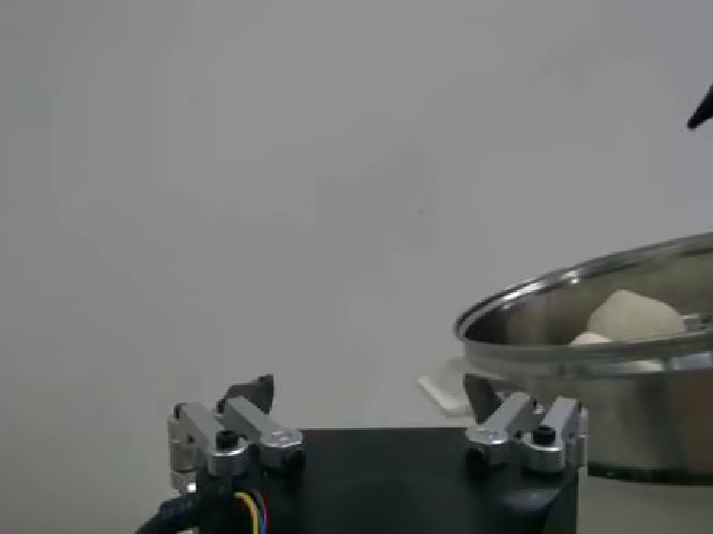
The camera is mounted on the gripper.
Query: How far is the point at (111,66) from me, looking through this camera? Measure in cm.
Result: roughly 61.4 cm
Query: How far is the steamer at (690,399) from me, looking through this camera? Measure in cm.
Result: roughly 22.0 cm
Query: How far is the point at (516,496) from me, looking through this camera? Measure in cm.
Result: roughly 13.4 cm
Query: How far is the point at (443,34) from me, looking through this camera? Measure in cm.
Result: roughly 65.4 cm
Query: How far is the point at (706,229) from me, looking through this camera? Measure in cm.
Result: roughly 69.0 cm
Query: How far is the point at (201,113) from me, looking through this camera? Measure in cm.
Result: roughly 62.6 cm
